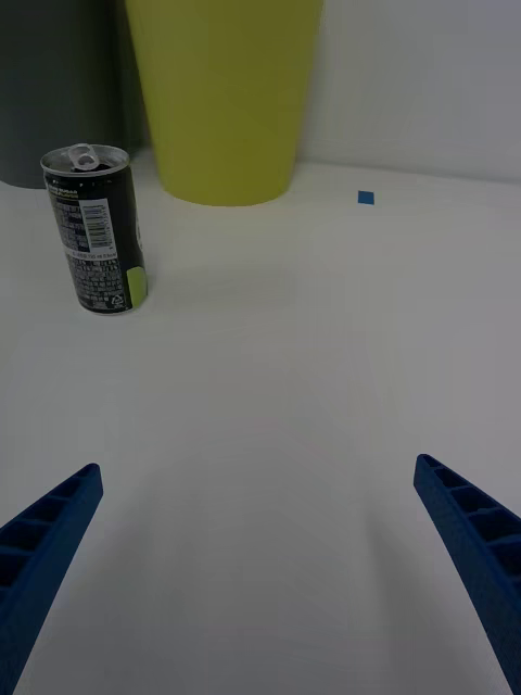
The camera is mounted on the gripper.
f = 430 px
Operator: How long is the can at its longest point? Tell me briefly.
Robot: The estimated length of the can is 0.112 metres.
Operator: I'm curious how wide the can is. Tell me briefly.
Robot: The width of the can is 0.049 metres.
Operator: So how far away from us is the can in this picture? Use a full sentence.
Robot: The photo places the can at a depth of 0.251 metres.
